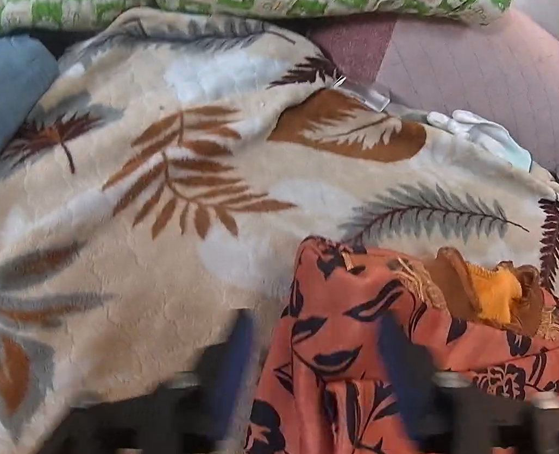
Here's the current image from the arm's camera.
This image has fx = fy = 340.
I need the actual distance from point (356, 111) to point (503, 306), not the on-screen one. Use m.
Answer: Looks like 0.236 meters.
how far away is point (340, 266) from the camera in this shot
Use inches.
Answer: Roughly 6.3 inches.
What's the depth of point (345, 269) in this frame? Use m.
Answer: Point (345, 269) sits about 0.160 meters away.
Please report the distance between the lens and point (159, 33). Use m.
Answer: Roughly 0.318 meters.
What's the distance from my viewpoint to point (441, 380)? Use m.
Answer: About 0.077 meters.
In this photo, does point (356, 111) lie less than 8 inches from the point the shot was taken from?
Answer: Nope
